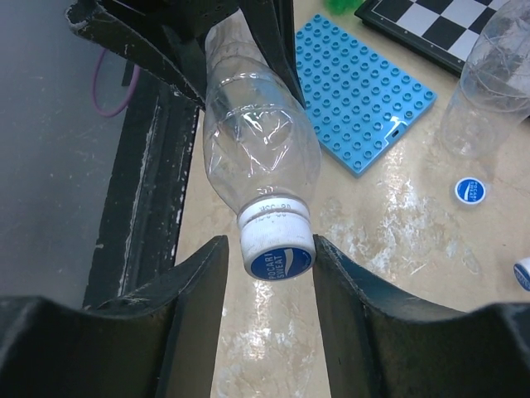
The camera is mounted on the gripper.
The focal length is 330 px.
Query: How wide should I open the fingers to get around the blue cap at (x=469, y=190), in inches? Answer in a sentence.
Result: The width across the blue cap at (x=469, y=190) works out to 1 inch.
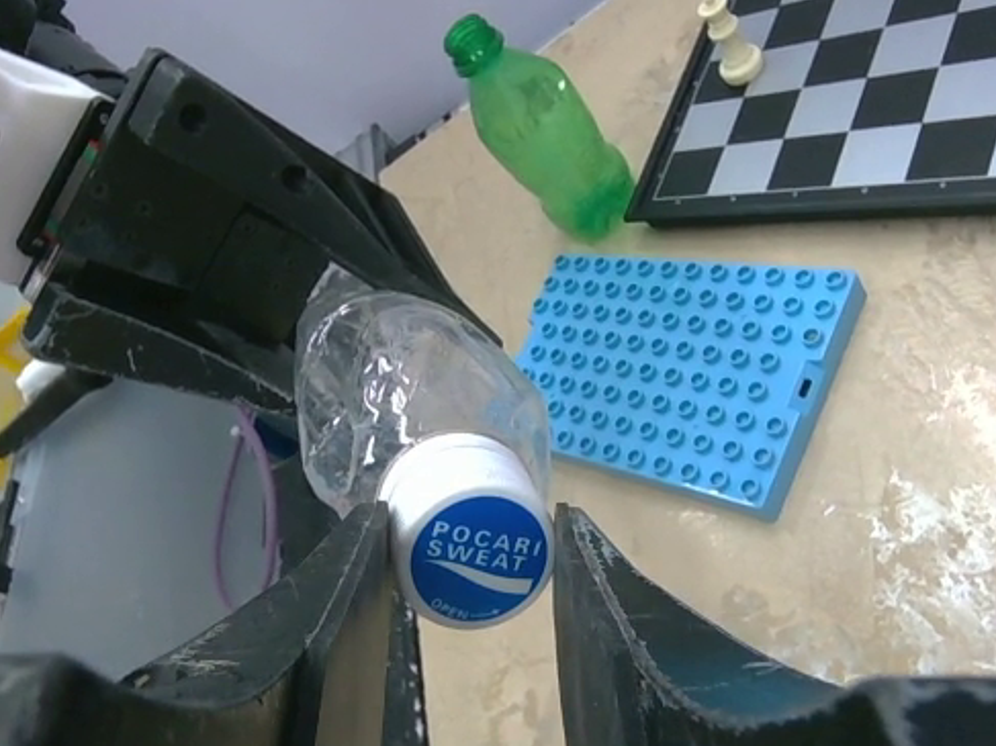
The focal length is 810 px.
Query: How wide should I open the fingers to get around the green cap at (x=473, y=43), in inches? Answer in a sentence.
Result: The width across the green cap at (x=473, y=43) works out to 1 inch.
